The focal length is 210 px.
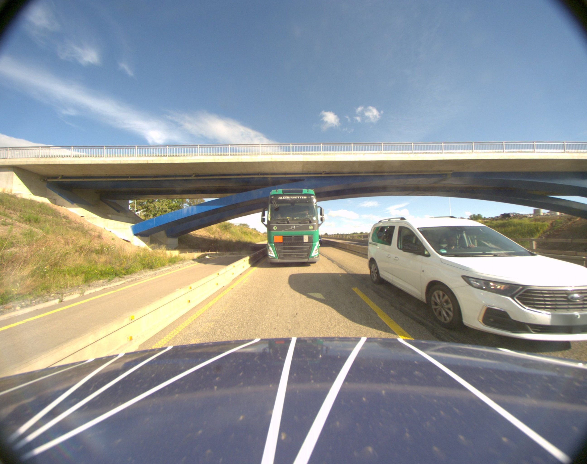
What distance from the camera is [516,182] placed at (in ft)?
64.1

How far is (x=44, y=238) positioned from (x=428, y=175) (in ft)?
84.7

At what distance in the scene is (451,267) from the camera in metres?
3.69

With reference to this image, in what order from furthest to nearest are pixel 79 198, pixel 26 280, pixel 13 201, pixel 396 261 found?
pixel 79 198, pixel 13 201, pixel 26 280, pixel 396 261

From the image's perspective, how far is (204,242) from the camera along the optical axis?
30.7 metres

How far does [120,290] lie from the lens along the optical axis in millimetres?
6612

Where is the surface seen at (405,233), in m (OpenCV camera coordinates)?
(2.74, -0.03, 5.09)

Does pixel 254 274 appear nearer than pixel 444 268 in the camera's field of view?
No

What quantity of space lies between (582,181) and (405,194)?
1455cm

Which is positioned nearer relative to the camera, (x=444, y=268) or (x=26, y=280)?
(x=444, y=268)

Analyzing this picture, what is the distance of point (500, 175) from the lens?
19.1 metres

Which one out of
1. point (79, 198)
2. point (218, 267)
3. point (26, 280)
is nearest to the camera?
point (26, 280)

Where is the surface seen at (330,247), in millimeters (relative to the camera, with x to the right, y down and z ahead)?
(3776, 1394, 21464)

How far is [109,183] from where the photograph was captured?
745 inches

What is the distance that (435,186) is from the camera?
23720 mm

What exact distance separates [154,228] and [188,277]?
44.8 feet

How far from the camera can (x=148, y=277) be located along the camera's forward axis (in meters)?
8.36

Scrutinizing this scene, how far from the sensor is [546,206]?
82.6 ft

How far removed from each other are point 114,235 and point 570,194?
4377cm

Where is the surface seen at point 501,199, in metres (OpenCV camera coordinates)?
(25.33, -4.27, 25.20)

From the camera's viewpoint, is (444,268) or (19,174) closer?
(444,268)

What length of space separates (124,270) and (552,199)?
40.8 m

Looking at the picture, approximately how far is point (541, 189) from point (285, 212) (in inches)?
1082
